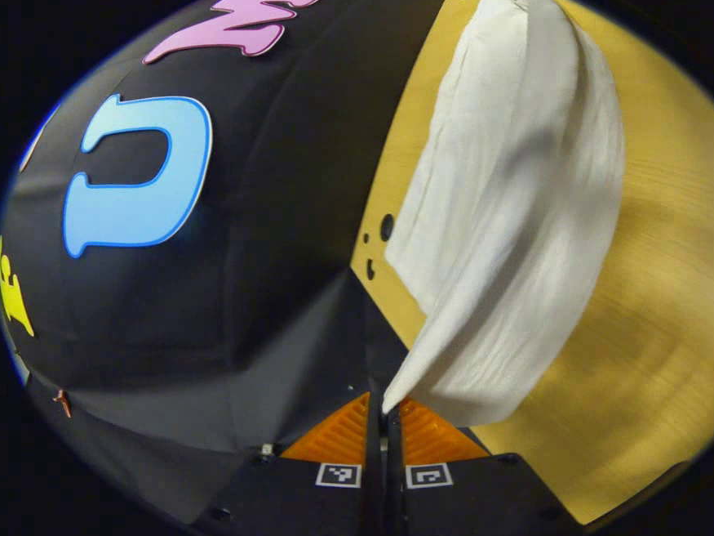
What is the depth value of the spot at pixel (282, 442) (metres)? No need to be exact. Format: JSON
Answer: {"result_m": 0.43}
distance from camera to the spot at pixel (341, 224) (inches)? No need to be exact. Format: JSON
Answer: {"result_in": 21}
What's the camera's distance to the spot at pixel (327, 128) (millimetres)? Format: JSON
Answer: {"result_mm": 416}
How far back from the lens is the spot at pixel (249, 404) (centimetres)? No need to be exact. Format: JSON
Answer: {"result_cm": 46}
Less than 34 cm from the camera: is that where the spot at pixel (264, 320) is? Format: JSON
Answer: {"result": false}
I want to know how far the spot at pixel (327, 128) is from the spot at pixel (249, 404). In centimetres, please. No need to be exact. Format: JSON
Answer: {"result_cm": 65}
